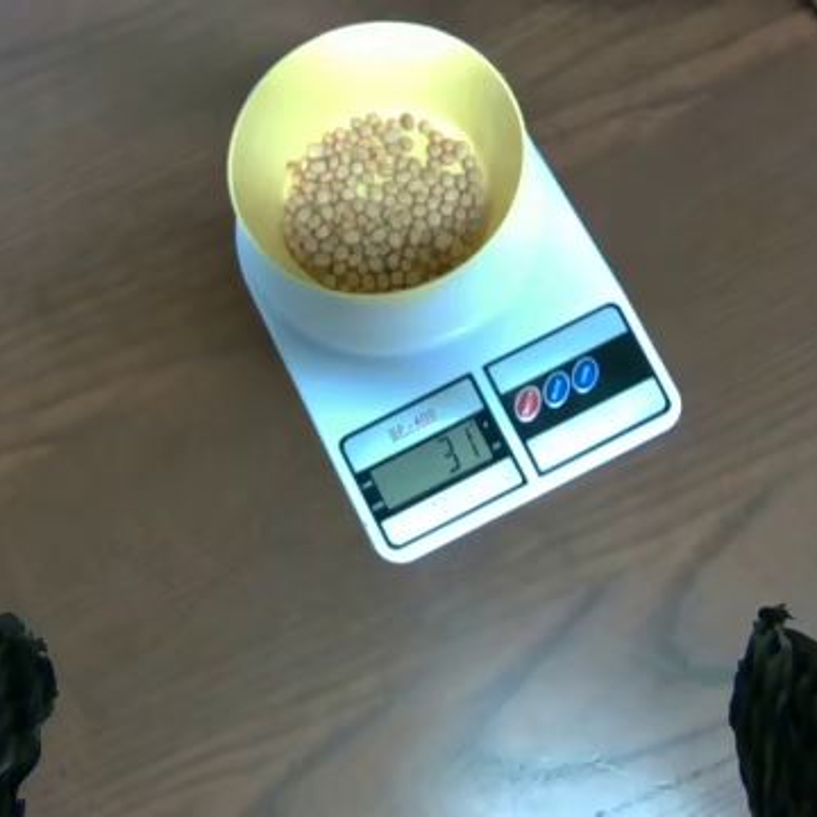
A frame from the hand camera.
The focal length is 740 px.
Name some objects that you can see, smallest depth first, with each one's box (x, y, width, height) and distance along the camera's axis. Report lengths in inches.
1. yellow bowl: [227, 23, 300, 274], 12.1 in
2. white digital kitchen scale: [236, 143, 445, 420], 12.9 in

